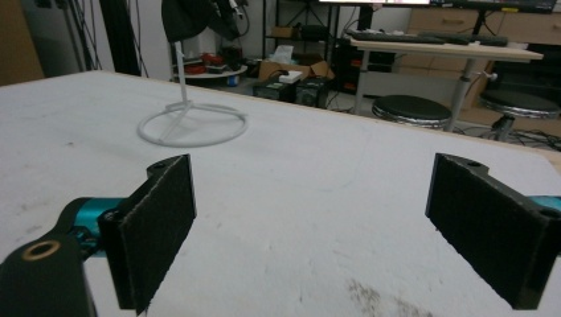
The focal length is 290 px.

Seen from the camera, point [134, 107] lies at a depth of 425 mm.
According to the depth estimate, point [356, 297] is 162 mm from the camera.
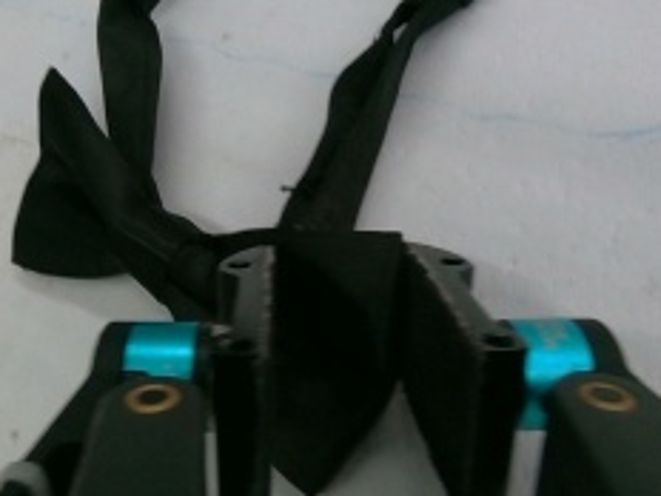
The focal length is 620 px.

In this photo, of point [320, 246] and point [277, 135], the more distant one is point [277, 135].
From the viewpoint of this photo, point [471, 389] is 71 mm away.
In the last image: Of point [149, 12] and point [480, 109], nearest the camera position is point [480, 109].
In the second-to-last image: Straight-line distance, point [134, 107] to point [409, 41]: 1333 mm.
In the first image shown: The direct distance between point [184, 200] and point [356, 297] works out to 122 mm.
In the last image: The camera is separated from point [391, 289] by 95 mm.
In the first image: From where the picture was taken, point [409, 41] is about 1354 mm away.
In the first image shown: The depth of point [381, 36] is 1381 mm.
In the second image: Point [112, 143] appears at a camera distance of 137 mm.
